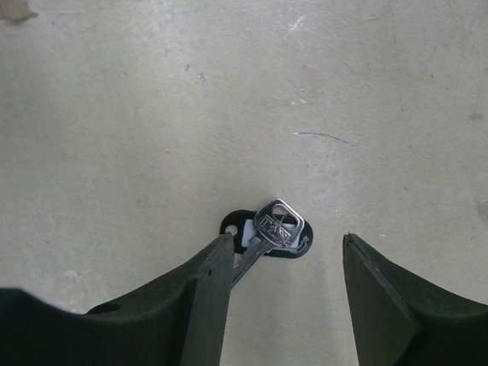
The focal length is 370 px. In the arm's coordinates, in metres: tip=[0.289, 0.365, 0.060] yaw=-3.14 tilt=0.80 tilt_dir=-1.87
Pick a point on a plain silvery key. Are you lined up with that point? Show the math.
Plain silvery key: at (273, 227)
Spot straight below the gripper: (264, 211)
Offset right in the picture ~ 0.004 m
Offset up in the picture ~ -0.008 m
Picture right, in the arm's axes = (cos(yaw), sin(yaw)) = (cos(-3.14), sin(-3.14)) = (-1.000, -0.002)
Picture up, in the arm's axes = (-sin(yaw), cos(yaw)) = (0.002, -1.000)
Move = offset right * picture right + offset up * picture up = 0.004 * (-1.000, -0.002) + (-0.008) * (0.002, -1.000) = (-0.004, 0.008) m
Goal = tip + move = (0.289, 0.365) + (-0.004, 0.008) = (0.285, 0.373) m
Distance to move = sqrt((-0.004)**2 + 0.008**2) = 0.009 m
Lined up (within 0.02 m)? 0.009 < 0.02, so yes
